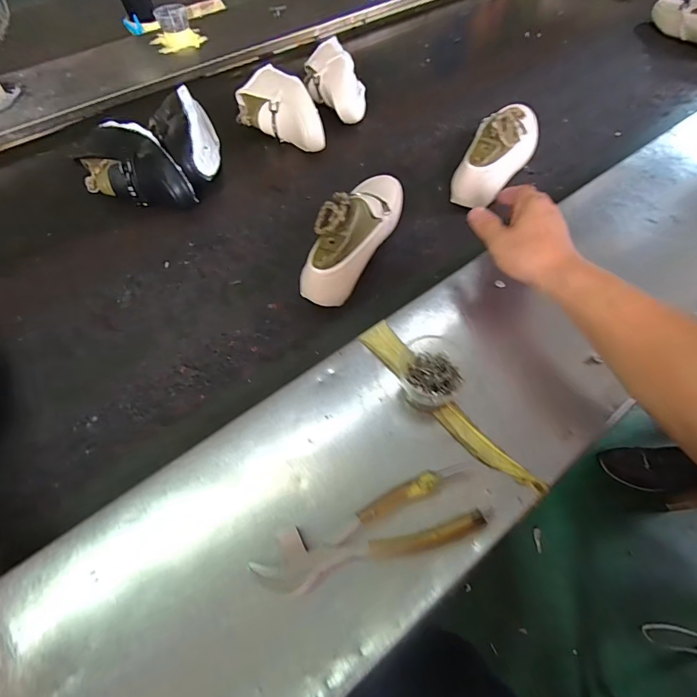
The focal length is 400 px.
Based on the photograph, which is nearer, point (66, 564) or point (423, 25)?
point (66, 564)

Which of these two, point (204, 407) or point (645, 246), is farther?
point (645, 246)

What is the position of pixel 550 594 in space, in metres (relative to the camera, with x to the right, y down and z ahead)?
(0.455, 0.552, 0.893)

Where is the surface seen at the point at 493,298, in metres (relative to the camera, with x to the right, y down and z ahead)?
(0.176, -0.060, 0.480)

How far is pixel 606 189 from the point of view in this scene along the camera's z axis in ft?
1.82

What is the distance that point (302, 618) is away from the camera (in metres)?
0.30

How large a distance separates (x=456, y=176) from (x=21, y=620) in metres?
0.66

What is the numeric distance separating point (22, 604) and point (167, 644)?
0.381 ft

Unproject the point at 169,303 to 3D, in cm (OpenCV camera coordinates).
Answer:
(-22.8, -5.8, 50.6)

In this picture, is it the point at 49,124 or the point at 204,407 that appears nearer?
the point at 204,407

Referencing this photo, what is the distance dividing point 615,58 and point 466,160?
0.60 metres

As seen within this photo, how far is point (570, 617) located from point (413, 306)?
0.87m

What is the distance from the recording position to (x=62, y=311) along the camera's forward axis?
501 mm

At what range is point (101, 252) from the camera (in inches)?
21.84

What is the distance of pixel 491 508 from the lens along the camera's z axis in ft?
1.09

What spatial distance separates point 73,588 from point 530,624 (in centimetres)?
91.8

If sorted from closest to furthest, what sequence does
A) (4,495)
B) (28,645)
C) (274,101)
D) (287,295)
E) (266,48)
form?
(28,645), (4,495), (287,295), (274,101), (266,48)

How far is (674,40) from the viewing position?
34.48 inches

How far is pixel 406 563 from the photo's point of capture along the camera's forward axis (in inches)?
12.37

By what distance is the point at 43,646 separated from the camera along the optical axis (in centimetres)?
28.8

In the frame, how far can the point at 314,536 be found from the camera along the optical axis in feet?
1.08

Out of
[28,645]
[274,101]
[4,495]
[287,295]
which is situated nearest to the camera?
[28,645]

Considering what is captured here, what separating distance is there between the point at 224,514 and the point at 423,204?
0.49 metres
